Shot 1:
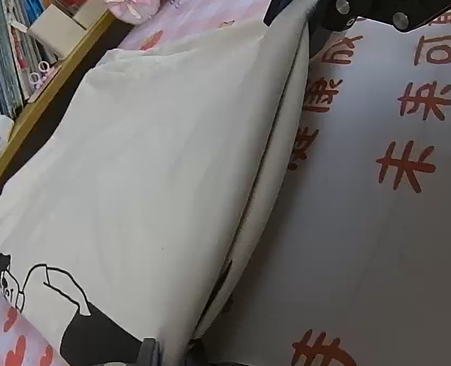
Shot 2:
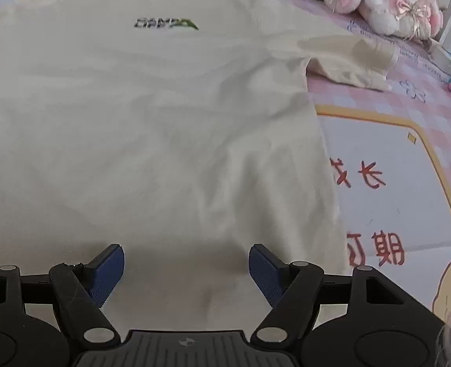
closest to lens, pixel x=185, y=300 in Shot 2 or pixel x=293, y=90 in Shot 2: pixel x=185, y=300 in Shot 2
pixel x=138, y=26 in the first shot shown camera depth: 51.1 centimeters
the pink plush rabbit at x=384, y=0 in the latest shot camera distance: 34.6 centimeters
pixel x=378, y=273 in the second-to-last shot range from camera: 12.9 centimeters
